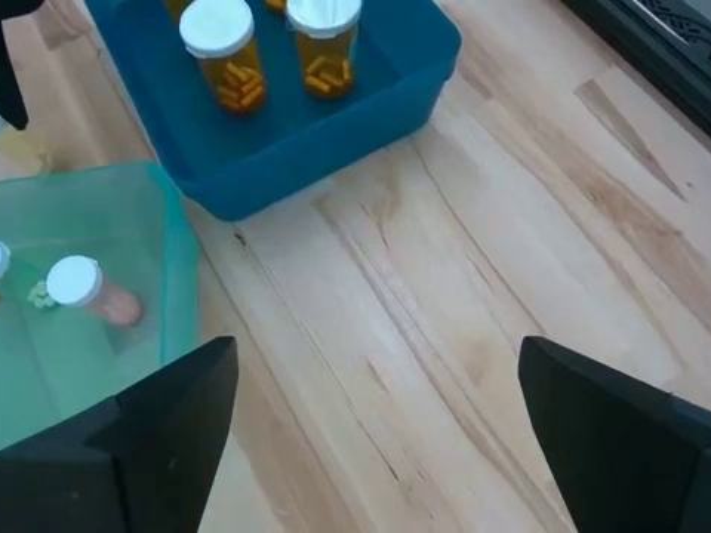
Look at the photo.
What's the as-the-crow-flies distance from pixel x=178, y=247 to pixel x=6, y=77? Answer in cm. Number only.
14.0
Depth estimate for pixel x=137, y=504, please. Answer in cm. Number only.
6.3
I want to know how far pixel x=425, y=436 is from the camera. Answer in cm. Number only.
26.5
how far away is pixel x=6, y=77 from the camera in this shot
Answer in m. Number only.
0.261
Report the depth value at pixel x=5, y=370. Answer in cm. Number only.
27.8
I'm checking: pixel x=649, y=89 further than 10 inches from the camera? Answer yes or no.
Yes
